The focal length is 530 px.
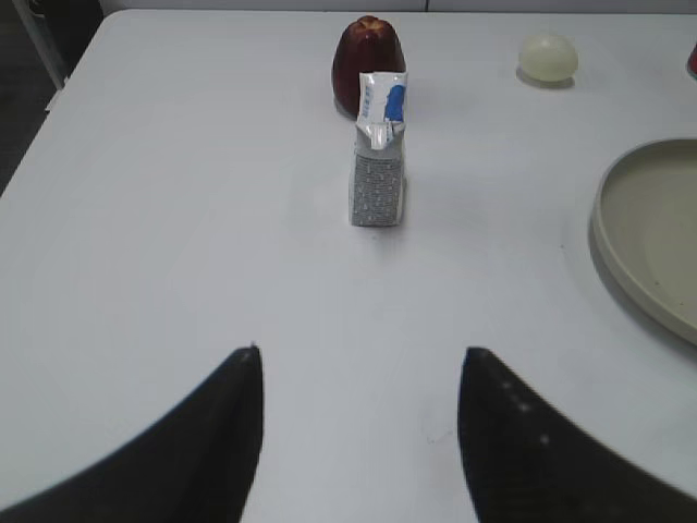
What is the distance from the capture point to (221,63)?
54.6 centimetres

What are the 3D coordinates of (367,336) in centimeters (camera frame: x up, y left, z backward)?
(-6.0, -1.0, -35.5)

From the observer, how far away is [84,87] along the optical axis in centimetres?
50.7

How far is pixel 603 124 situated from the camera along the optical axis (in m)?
0.523

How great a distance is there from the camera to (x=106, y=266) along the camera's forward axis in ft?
1.239

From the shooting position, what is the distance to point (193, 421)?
86mm

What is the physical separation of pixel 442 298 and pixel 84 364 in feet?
0.774

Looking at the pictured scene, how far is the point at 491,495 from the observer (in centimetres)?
9.7

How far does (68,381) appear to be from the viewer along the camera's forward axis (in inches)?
12.69

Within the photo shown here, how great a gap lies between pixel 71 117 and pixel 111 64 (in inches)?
3.33

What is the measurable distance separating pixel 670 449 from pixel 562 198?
0.208 meters

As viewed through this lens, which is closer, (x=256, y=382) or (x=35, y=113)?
(x=256, y=382)

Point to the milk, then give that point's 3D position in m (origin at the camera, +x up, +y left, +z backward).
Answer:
(379, 151), at (0.064, -0.019, -0.359)

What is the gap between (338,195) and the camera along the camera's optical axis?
0.438 m

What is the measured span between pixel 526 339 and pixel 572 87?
0.322 metres

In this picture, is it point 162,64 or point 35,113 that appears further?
point 35,113

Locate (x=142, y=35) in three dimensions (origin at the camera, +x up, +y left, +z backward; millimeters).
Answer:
(223, 222, -570)

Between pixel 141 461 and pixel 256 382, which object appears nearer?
pixel 141 461
